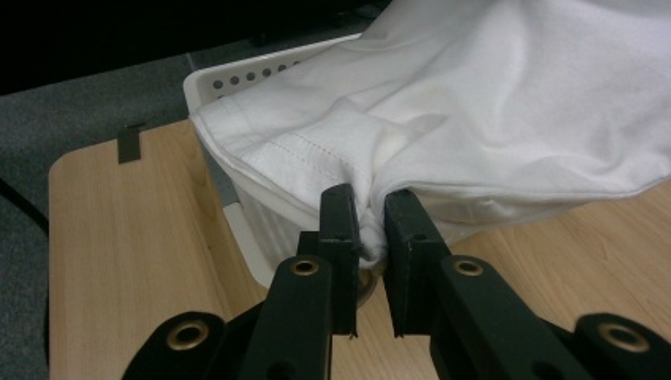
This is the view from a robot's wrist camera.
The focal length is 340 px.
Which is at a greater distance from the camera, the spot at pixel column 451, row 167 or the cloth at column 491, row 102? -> The cloth at column 491, row 102 is farther.
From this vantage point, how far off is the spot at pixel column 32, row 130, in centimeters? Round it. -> I'd say 121 cm.
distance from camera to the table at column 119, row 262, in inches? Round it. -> Around 11 in.
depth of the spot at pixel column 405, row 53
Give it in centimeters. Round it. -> Its depth is about 17 cm.
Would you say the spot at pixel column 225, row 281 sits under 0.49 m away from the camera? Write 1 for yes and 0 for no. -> 1
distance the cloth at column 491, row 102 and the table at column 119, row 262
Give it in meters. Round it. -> About 0.29 m.
